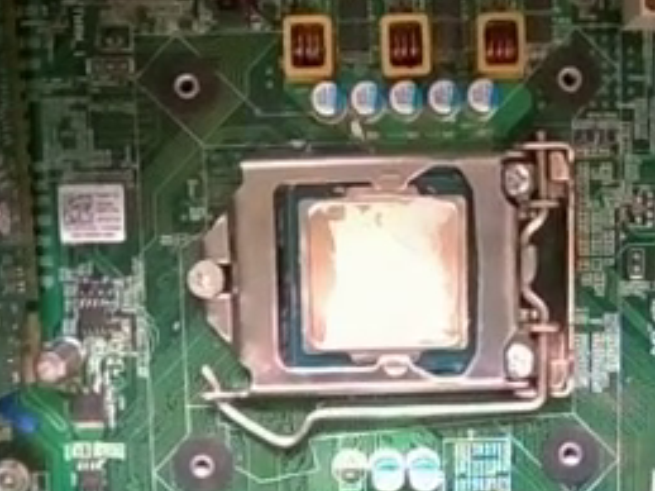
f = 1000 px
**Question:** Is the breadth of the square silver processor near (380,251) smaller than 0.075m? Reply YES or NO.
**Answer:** YES.

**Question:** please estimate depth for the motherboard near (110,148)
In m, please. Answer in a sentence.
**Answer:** The camera is 0.196m from the motherboard near (110,148).

